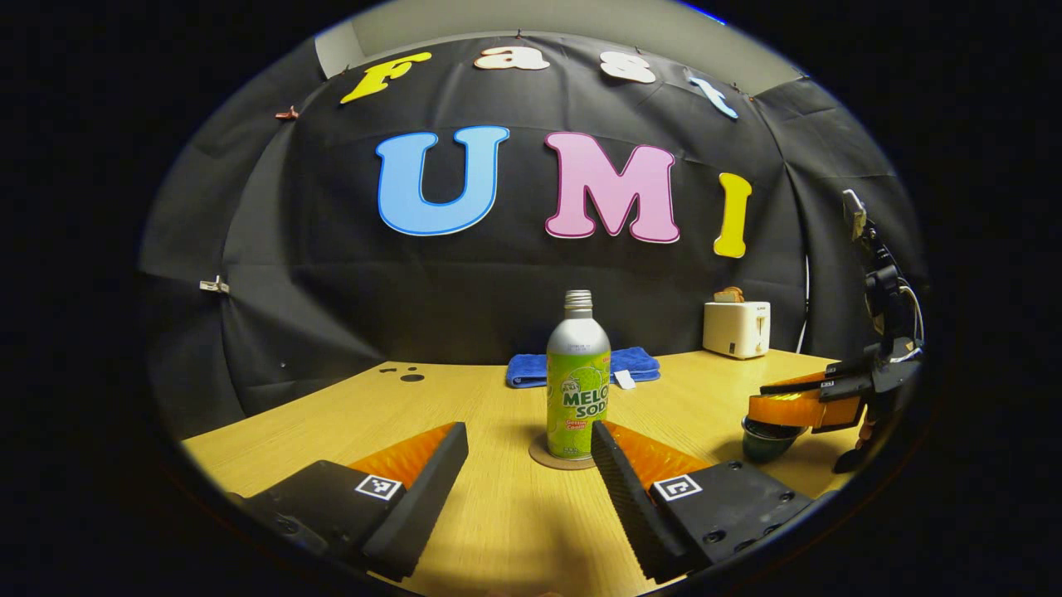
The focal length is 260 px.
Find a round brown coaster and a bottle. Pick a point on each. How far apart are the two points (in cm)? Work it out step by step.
Round brown coaster: at (540, 453), depth ≈ 26.6 cm
Bottle: at (577, 349), depth ≈ 23.3 cm
Difference across the image ≈ 15.6 cm
Depth difference = 26.6 − 23.3 = 3.3 cm
Straight-line distance = √(difference across the image² + depth difference²) = √(15.6² + 3.3²) = 15.9 cm
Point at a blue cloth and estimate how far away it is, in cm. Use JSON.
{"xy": [525, 374], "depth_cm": 52.5}
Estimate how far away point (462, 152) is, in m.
0.547
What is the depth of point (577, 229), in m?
0.604
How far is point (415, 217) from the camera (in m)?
0.561
